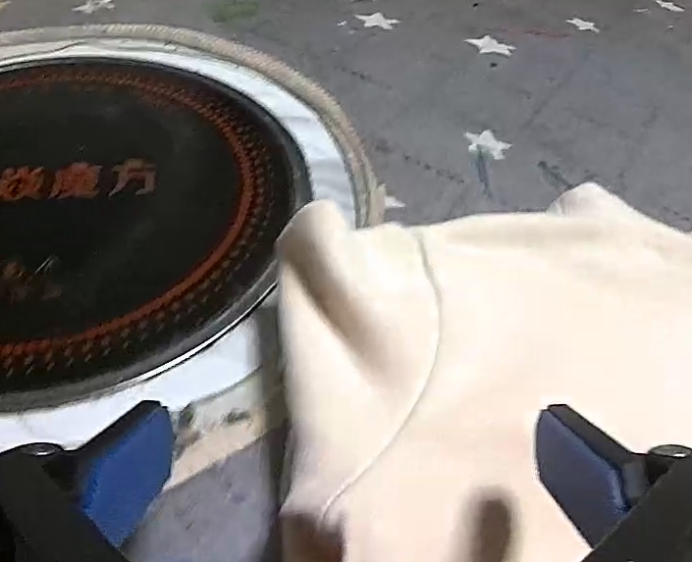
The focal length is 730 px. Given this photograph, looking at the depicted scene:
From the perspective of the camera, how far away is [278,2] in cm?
43.6

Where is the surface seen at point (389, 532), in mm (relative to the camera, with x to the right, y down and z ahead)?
(10, 57, 157)

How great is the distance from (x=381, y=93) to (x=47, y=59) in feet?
0.609

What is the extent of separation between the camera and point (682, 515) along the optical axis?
8.3 cm

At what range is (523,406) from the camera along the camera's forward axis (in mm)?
193

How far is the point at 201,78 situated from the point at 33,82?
0.090 m

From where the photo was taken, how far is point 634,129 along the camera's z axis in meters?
0.363

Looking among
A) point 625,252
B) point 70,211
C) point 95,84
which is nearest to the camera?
point 625,252

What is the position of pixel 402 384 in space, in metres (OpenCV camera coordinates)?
(0.015, 0.028, 0.194)

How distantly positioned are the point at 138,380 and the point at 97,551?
0.494 feet

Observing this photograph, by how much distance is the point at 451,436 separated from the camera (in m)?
0.184

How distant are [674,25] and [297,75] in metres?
0.325

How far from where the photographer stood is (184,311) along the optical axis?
243mm

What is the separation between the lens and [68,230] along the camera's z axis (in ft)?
0.878

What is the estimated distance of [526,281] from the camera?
23.0 cm

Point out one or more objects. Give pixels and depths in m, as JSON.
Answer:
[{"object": "round black cooktop", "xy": [38, 226], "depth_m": 0.268}, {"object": "star-print tablecloth", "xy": [549, 39], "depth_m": 0.442}]

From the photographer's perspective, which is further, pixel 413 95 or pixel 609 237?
pixel 413 95

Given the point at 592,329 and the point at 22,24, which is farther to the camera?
the point at 22,24
